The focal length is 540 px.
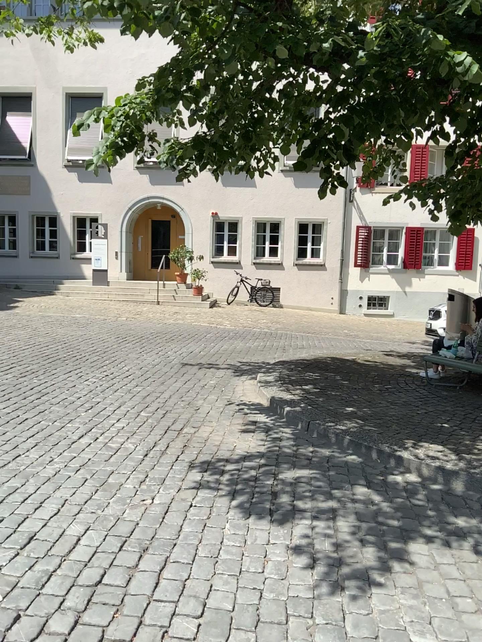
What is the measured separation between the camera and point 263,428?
469cm

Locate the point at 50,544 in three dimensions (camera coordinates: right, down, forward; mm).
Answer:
(-974, 1145, 2721)

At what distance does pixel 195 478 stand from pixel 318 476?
0.86 meters

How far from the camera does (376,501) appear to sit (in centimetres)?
337

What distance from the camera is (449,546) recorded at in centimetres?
287

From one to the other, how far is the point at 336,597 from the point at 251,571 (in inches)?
16.3

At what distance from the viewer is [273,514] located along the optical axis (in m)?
3.16

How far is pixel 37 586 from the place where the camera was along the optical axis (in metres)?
2.38

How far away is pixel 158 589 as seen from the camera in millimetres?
2404

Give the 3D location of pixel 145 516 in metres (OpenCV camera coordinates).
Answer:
(-0.55, 1.14, 3.08)

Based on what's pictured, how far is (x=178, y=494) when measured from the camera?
339 centimetres

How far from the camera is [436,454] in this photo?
411 centimetres

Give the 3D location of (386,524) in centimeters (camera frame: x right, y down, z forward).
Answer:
(83, 118, 309)

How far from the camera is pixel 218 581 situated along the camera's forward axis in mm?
2479
